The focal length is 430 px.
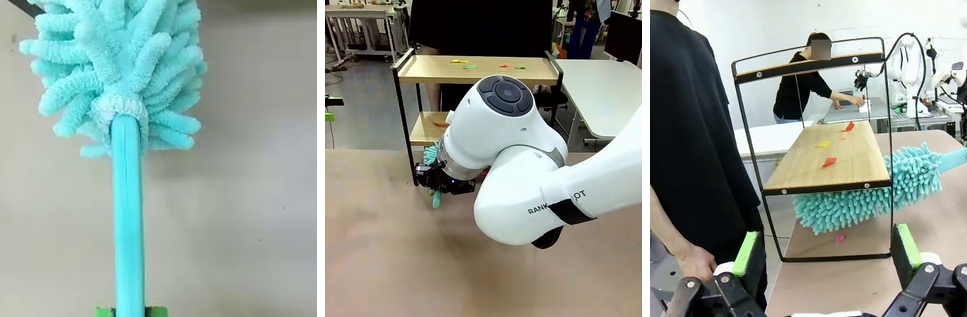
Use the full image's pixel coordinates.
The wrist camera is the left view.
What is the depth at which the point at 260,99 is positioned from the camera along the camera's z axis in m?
0.297

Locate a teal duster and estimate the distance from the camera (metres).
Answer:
(125, 233), 0.134 metres

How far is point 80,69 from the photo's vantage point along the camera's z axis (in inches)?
5.83

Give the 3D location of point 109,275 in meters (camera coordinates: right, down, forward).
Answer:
(-0.036, 0.087, 0.312)

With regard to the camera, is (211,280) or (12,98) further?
(12,98)

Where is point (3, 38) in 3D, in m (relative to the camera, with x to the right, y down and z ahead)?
(-0.147, -0.119, 0.388)

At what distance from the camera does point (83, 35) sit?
0.446 ft

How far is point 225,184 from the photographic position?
29.6cm

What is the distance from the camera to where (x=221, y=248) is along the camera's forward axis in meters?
0.289

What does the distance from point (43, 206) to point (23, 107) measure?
9.2 cm

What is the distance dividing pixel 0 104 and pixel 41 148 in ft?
0.217

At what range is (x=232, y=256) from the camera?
0.937 feet

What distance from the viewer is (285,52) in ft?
0.974

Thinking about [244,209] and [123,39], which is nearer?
[123,39]

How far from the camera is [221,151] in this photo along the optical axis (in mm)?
300

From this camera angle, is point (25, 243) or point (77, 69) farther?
point (25, 243)

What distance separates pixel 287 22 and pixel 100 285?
0.792 ft

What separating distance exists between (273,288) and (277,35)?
7.01 inches
